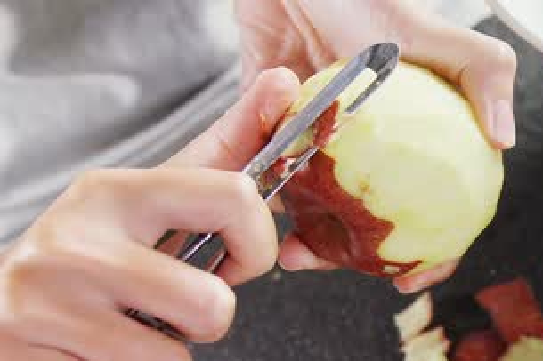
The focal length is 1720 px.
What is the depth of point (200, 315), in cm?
55.2
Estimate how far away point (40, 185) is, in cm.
72.1
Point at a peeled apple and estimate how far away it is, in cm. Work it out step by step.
Pixel: (394, 175)
Edge pixels: (294, 221), (483, 134)
Size in pixels = √((483 − 294)² + (221 − 134)²) = 208 px
True size ≈ 7.3 cm
Depth = focal length × true size / size in pixels = 1720 × 7.3 / 208 = 60.4 cm
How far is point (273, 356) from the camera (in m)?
0.731
